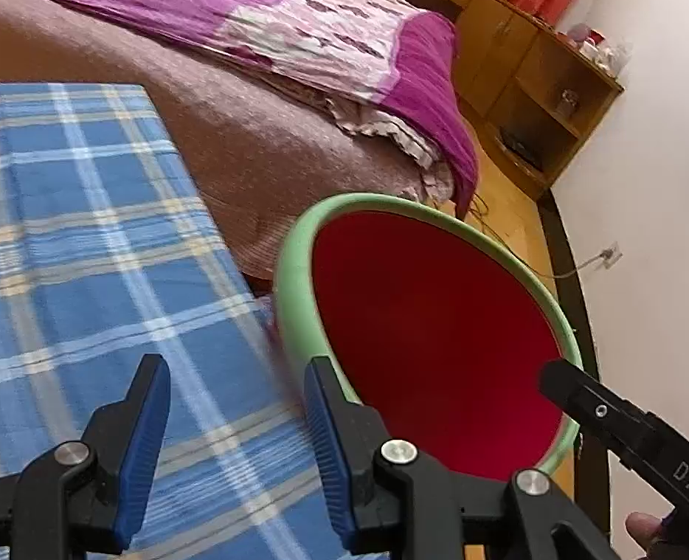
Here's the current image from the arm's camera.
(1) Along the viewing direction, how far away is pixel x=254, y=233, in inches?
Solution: 28.7 in
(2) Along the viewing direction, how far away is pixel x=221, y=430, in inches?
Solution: 7.9 in
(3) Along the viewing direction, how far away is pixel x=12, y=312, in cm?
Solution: 17.8 cm
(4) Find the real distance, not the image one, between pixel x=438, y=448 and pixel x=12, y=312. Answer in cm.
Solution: 37.1 cm
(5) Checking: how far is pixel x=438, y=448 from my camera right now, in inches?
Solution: 16.1 in
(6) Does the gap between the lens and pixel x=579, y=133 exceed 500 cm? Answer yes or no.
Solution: no
